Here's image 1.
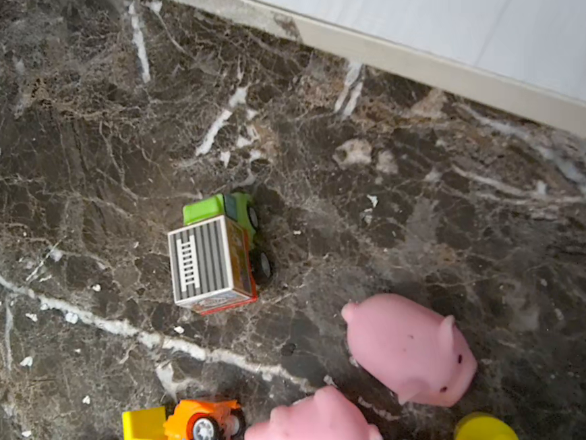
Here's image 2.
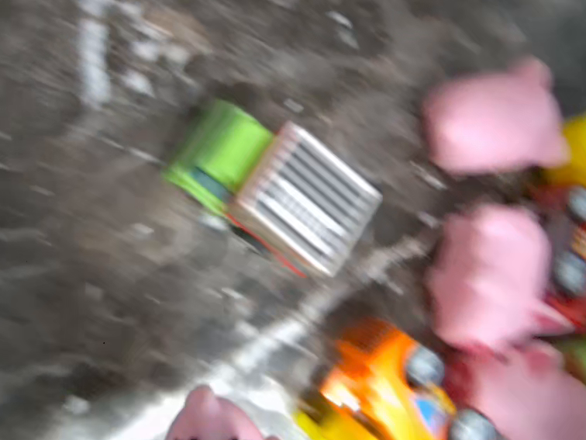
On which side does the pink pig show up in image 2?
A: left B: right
B
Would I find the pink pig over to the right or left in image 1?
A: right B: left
A
